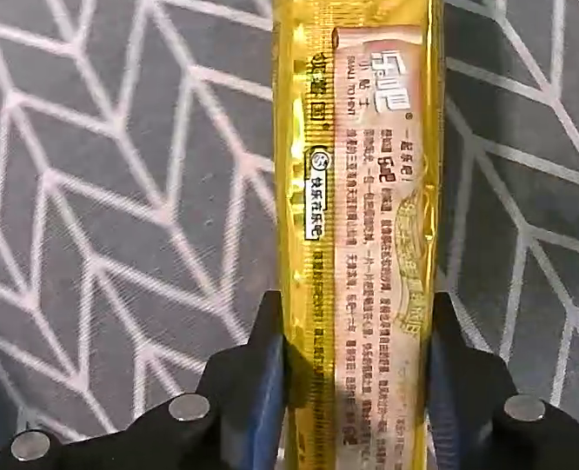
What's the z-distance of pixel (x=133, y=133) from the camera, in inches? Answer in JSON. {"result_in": 5.7}
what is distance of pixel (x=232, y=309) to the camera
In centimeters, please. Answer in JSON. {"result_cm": 14.5}
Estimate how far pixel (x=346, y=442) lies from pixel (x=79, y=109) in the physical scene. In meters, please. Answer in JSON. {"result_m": 0.115}
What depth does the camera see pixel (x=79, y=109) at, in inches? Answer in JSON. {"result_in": 5.7}
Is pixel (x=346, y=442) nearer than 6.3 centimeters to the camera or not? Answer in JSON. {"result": false}
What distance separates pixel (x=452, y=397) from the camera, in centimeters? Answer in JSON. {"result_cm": 8.0}
